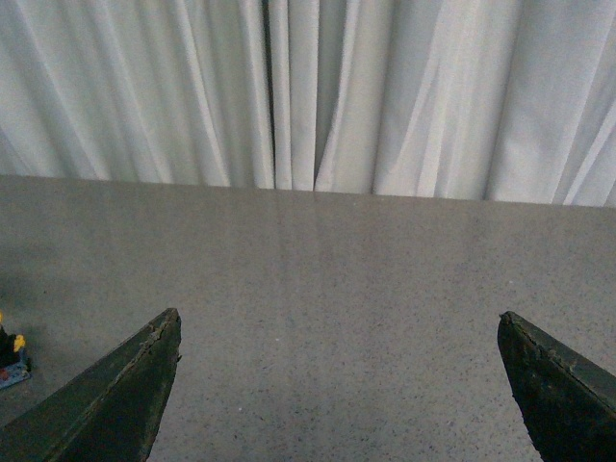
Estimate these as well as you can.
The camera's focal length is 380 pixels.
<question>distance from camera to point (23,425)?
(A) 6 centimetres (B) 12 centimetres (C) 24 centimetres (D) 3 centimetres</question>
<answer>(A)</answer>
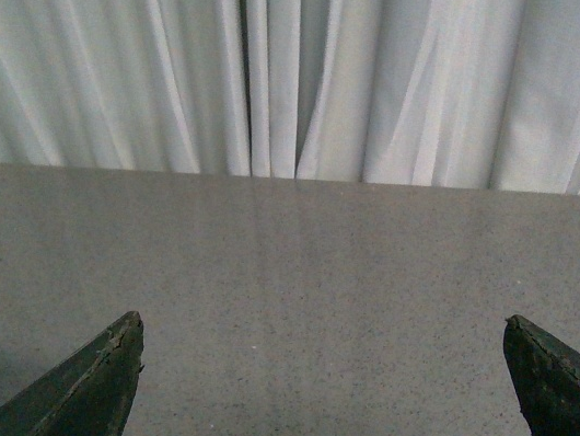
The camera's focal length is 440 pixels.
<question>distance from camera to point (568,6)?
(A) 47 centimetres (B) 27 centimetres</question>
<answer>(A)</answer>
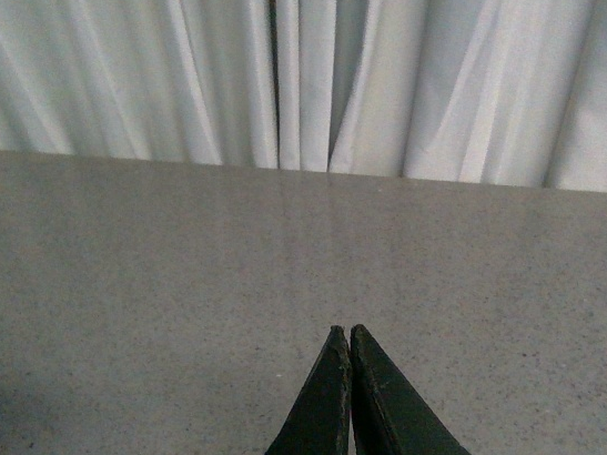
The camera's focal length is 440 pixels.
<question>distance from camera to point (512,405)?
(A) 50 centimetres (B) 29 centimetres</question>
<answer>(B)</answer>
